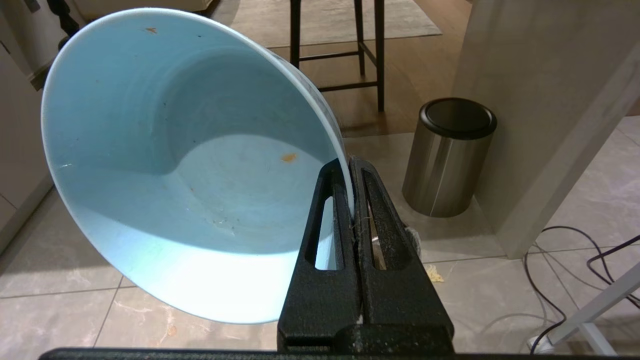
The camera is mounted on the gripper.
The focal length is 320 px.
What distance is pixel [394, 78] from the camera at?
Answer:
173.8 cm
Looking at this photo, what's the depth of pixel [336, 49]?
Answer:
205.4 cm
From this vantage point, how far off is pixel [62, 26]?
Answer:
173.6 cm
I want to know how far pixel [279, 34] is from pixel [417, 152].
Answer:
170.9 cm
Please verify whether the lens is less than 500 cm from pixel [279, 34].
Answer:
yes
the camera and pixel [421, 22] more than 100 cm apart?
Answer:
yes
